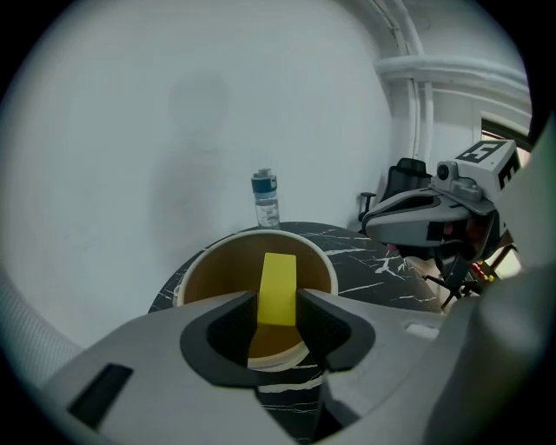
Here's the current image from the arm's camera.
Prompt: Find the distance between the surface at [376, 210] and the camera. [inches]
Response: Roughly 4.5 in.

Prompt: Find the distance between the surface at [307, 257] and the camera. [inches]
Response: Roughly 7.2 in.

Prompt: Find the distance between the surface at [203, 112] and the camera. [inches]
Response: Roughly 15.0 in.

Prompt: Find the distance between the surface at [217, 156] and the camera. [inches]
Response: Roughly 19.0 in.

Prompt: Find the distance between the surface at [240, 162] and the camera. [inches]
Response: Roughly 21.3 in.

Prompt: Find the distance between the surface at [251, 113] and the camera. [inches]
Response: Roughly 18.6 in.

